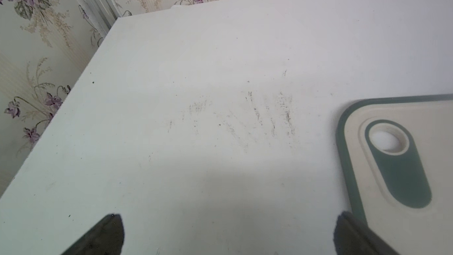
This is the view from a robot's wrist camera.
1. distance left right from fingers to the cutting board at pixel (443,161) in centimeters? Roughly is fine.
15 cm to the right
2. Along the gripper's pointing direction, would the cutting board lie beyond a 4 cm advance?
yes
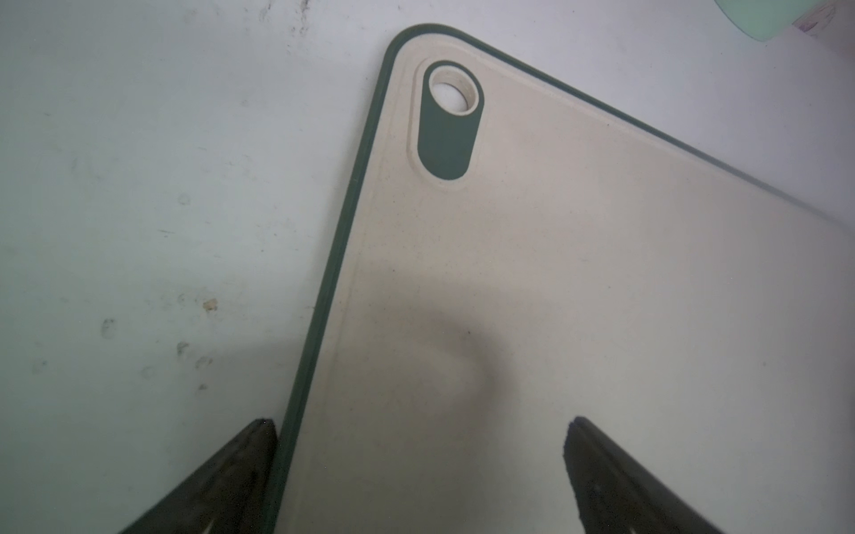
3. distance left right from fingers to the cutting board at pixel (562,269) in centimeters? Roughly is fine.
6 cm to the right
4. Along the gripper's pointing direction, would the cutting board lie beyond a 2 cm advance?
yes
